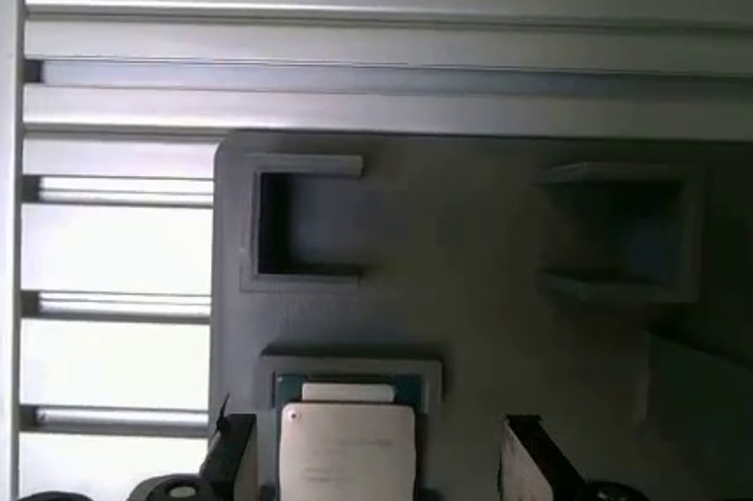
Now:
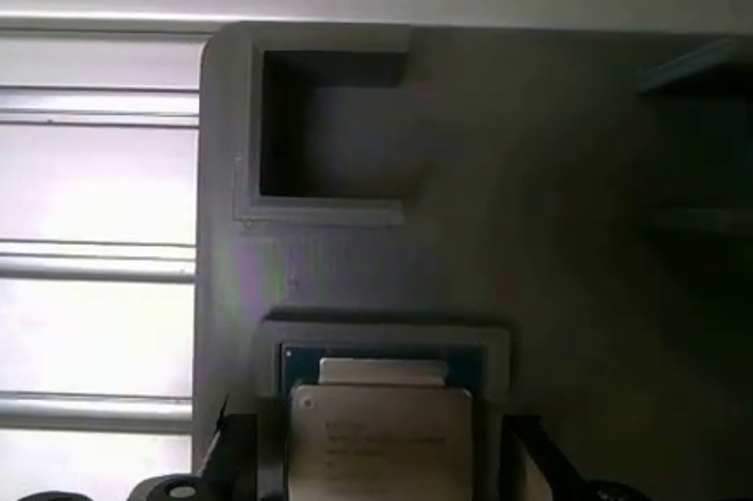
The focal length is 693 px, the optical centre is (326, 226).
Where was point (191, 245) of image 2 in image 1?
[207, 295]
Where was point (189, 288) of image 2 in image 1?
[206, 328]
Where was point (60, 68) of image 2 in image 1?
[108, 162]
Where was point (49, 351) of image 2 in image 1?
[99, 375]
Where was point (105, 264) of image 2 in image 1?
[142, 309]
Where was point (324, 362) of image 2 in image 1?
[305, 385]
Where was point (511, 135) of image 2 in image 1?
[446, 215]
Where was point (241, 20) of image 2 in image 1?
[245, 126]
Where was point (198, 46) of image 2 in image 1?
[212, 146]
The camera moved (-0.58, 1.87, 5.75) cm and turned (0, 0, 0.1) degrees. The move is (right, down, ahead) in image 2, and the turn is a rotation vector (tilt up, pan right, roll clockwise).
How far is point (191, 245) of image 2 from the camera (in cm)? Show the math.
Same point in image 1: (207, 295)
Lens distortion: small
With the camera's turn undone = (207, 295) rotated by (0, 0, -0.1) degrees = (207, 295)
Disparity in y = 295 - 245 = 50 px
Pixels from centre = 295 - 226 = 69 px
Depth = (focal length · move down - pixels from centre · move ahead) / disparity = (693 · 1.87 - 69 · 5.75) / 50 = (1295.91 - 396.75) / 50 = 899.16 / 50 = 18.0 cm
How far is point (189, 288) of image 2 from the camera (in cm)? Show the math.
Same point in image 1: (206, 328)
Lens distortion: small
With the camera's turn undone = (206, 328) rotated by (0, 0, -0.1) degrees = (206, 328)
Disparity in y = 328 - 288 = 40 px
Pixels from centre = 328 - 226 = 102 px
Depth = (focal length · move down - pixels from centre · move ahead) / disparity = (693 · 1.87 - 102 · 5.75) / 40 = (1295.91 - 586.5) / 40 = 709.41 / 40 = 17.7 cm
